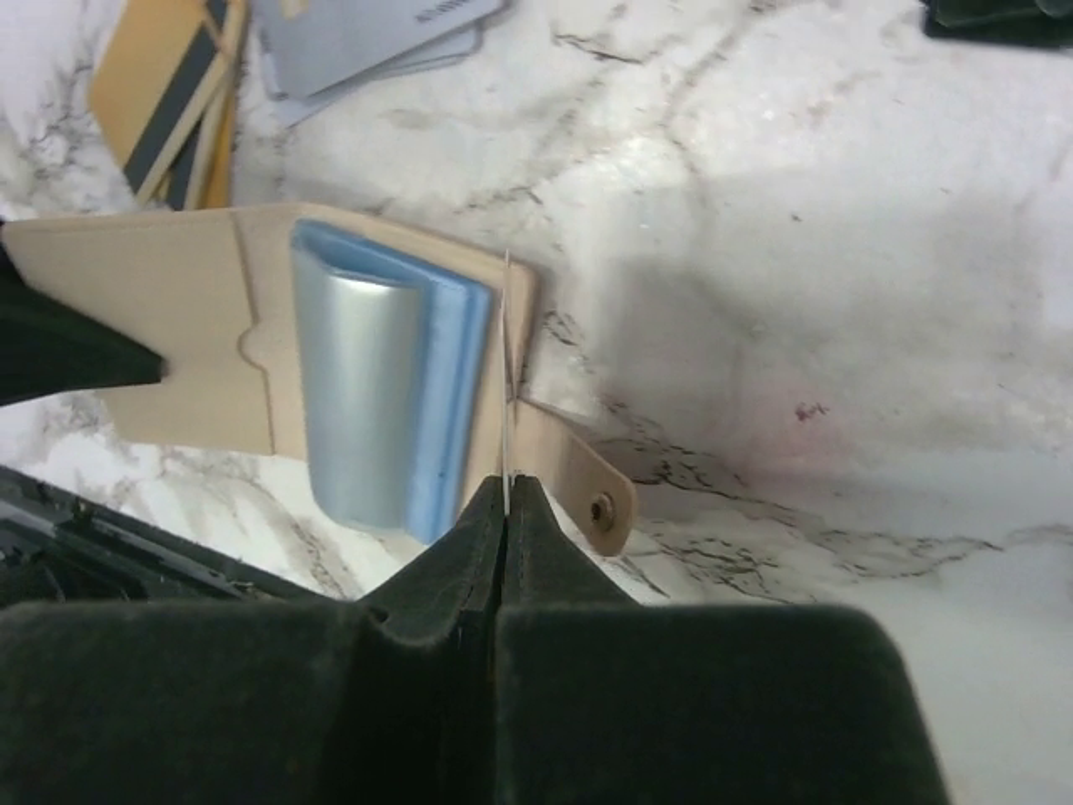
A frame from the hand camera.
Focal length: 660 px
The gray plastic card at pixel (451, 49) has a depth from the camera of 178 mm.
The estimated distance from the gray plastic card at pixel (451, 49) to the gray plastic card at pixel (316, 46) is 49 mm.
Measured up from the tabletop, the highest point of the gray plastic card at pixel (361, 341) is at 34 mm.
